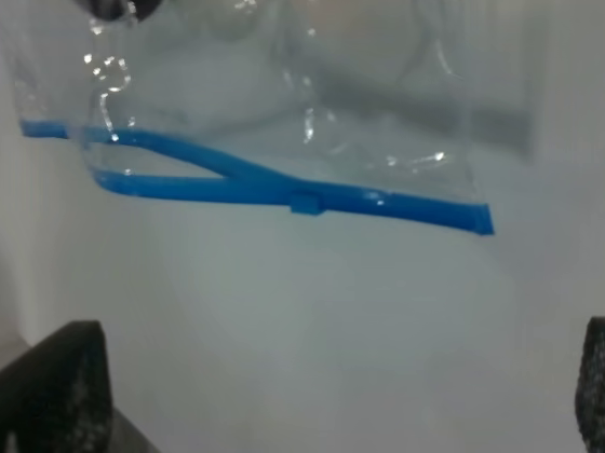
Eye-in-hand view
Under 30cm from my fingertips to the blue strip at pixel (367,202)? Answer yes or no.
=> Yes
